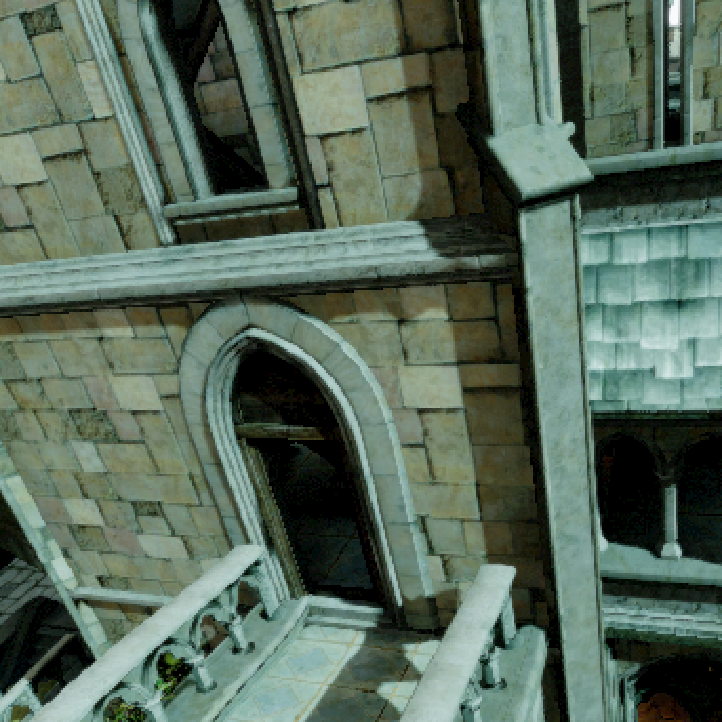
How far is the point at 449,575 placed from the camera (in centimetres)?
746

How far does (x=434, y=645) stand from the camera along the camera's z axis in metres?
7.72

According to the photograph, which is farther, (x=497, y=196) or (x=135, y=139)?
(x=135, y=139)

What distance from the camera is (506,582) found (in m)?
6.42

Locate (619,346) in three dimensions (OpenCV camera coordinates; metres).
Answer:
(2.90, -0.14, 7.30)

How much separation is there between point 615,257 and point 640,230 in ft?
1.35

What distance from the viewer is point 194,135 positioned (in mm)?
6934

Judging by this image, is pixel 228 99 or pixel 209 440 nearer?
pixel 209 440

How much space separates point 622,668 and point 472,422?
5.11 m

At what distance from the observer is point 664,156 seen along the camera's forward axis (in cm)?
720

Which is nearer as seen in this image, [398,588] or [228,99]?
[398,588]

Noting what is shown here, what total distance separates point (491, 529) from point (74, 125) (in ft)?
19.0

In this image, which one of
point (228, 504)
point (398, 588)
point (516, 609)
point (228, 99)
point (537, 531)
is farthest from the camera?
point (228, 99)

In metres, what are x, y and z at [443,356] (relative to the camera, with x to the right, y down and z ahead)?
(0.80, -0.01, 6.35)

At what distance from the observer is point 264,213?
672cm

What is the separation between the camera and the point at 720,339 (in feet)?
22.4

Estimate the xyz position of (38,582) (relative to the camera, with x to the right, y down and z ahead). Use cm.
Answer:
(-908, 642, 1961)

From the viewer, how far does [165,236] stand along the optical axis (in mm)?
7316

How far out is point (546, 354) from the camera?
19.1ft

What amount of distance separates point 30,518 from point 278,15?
24.9 feet

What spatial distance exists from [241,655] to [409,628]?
202 centimetres

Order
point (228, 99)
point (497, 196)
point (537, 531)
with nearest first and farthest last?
point (497, 196) < point (537, 531) < point (228, 99)

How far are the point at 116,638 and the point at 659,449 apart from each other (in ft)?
28.7
